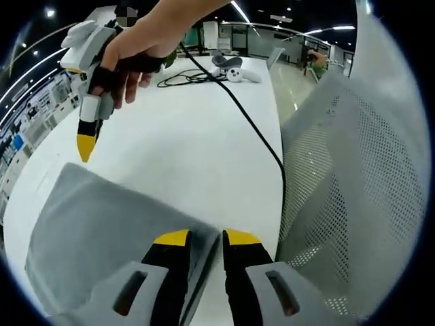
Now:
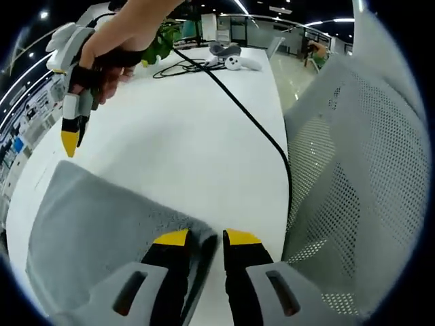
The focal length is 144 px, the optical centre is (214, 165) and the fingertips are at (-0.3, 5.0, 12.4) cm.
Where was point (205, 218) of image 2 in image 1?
[206, 218]
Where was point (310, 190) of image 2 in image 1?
[307, 198]
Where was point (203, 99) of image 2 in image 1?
[207, 111]
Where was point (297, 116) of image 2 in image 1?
[295, 127]
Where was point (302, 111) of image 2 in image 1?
[301, 122]
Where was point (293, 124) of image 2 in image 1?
[290, 136]
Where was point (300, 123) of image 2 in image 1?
[297, 135]
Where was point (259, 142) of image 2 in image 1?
[259, 152]
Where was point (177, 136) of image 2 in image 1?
[184, 146]
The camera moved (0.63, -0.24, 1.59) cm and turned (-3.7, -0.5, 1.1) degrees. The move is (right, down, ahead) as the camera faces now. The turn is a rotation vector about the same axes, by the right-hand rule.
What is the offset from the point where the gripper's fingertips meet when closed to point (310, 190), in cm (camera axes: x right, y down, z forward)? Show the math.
In image 1: (307, 198)
Lens distortion: too large to triangulate
Estimated depth ≈ 13.0 cm
Right of the camera ≈ 10.5 cm
Down from the camera ≈ 2.7 cm
Offset = (right, down, depth) - fingertips = (10.5, 2.7, 13.0) - (-0.3, 5.0, 12.4) = (10.8, -2.3, 0.6) cm
Would closing now pinch that exact spot? no
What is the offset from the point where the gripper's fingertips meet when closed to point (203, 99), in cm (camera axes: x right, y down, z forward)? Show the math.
In image 1: (207, 111)
Lens distortion: small
Without the rotation = (207, 111) rotated by (3.7, 0.5, -1.1) degrees = (207, 100)
Shift in x = 207 - 203 = 4 px, too small to triangulate
Estimated depth ≈ 28.6 cm
Right of the camera ≈ -2.2 cm
Down from the camera ≈ -14.2 cm
Offset = (right, down, depth) - fingertips = (-2.2, -14.2, 28.6) - (-0.3, 5.0, 12.4) = (-1.9, -19.2, 16.2) cm
Would closing now pinch that exact spot? no
